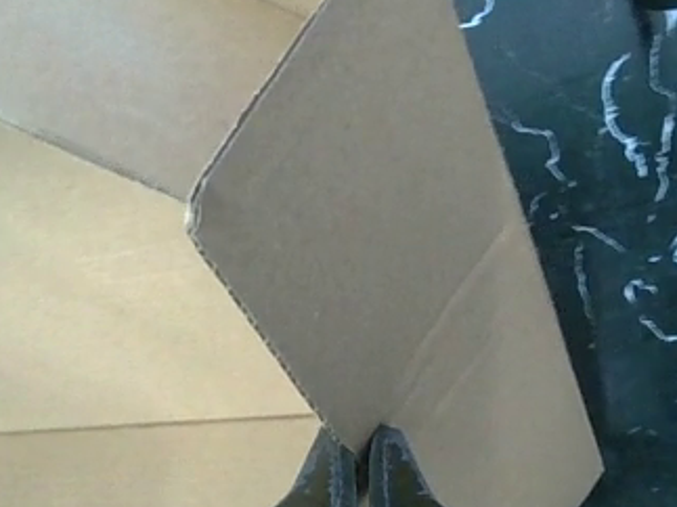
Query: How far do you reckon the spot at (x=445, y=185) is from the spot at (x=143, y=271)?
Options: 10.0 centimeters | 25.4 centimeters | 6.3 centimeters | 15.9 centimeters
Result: 10.0 centimeters
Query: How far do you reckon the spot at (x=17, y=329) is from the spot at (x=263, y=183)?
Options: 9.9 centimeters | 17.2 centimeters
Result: 17.2 centimeters
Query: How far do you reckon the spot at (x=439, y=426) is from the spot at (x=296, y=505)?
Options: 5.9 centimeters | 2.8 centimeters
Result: 5.9 centimeters
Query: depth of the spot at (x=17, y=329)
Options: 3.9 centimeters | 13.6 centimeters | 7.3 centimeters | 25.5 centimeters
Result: 25.5 centimeters
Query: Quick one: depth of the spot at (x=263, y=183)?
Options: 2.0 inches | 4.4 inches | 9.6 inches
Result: 4.4 inches
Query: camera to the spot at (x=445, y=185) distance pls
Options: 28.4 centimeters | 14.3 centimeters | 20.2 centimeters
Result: 14.3 centimeters
